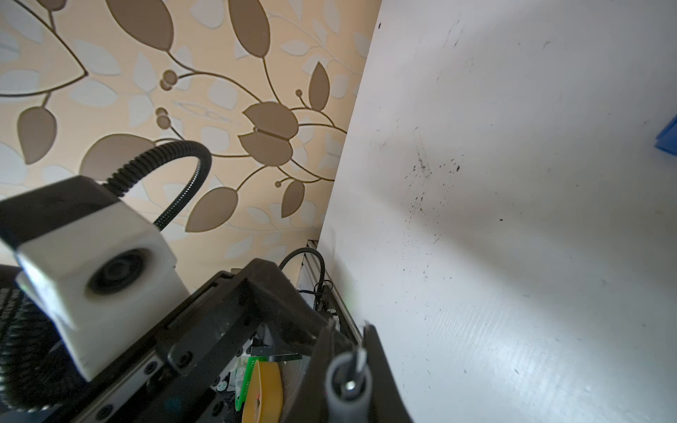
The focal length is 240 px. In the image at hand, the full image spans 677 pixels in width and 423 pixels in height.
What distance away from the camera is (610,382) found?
144 mm

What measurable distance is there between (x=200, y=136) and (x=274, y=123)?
6.97 inches

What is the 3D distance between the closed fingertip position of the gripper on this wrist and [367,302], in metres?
0.316

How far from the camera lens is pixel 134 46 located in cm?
48.7

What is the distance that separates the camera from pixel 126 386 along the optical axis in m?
0.113

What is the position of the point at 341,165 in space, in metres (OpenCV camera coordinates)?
(-0.013, -0.097, 0.606)

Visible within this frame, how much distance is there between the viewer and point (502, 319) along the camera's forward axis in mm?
205

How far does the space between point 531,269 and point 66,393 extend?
28.8 centimetres

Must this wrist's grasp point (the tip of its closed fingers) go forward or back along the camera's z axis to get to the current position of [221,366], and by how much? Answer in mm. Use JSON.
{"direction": "forward", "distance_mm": 59}

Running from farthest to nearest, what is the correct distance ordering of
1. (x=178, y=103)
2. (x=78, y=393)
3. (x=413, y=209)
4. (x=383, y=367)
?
(x=178, y=103), (x=413, y=209), (x=78, y=393), (x=383, y=367)

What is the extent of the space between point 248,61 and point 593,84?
0.620 meters

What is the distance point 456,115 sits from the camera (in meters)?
0.295

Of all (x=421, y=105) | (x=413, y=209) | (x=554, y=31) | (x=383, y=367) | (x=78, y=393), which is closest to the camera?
(x=383, y=367)

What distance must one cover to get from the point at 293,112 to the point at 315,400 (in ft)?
2.125

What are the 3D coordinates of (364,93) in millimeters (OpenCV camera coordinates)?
(41, -250, 563)

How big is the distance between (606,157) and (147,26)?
0.744m

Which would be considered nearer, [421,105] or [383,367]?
[383,367]

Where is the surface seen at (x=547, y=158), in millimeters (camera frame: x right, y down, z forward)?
(166, -37, 196)

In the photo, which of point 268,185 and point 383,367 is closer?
point 383,367

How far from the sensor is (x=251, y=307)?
164mm

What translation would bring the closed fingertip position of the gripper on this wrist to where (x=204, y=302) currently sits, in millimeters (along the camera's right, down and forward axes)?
(-85, 4, 47)

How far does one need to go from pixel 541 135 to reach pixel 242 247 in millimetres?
678

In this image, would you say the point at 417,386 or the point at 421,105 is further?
the point at 421,105

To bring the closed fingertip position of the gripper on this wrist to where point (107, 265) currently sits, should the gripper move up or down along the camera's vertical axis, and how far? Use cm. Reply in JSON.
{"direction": "up", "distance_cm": 3.1}

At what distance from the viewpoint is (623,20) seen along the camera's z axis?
0.556 ft

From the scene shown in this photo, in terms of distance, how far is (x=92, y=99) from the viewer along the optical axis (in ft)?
1.586

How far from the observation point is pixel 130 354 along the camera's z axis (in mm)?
120
